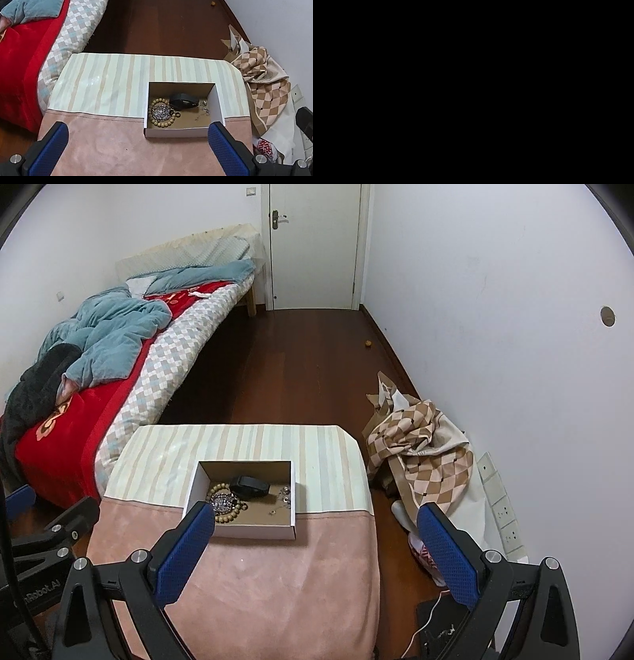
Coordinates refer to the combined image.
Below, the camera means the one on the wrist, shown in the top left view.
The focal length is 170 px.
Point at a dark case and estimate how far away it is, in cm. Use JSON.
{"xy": [183, 101], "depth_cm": 41.8}
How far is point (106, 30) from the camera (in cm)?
136.8
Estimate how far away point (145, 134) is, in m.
0.376
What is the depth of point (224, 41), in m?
0.997
